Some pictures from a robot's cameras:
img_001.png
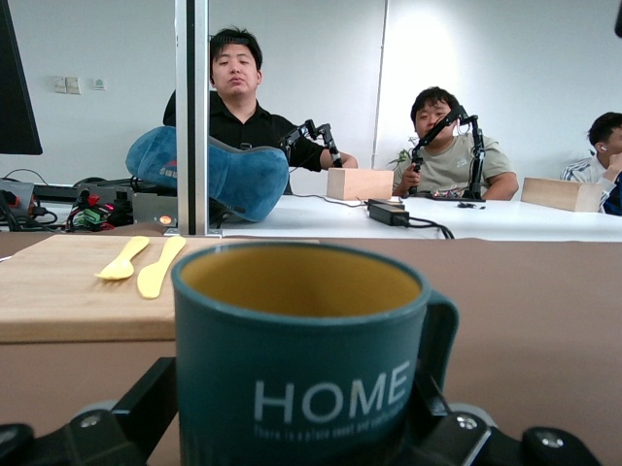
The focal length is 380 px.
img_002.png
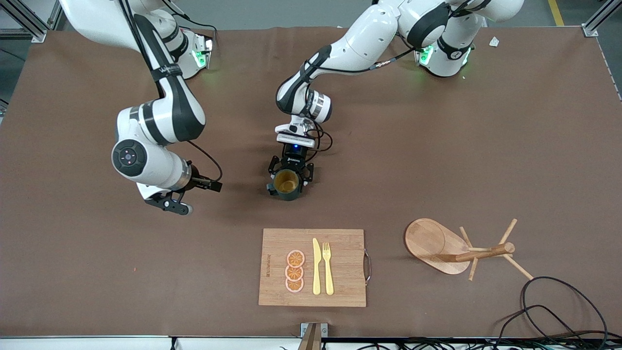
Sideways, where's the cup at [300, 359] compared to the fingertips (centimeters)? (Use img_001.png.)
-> right: 0.7 cm
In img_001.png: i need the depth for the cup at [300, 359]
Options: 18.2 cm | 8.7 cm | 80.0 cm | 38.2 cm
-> 8.7 cm
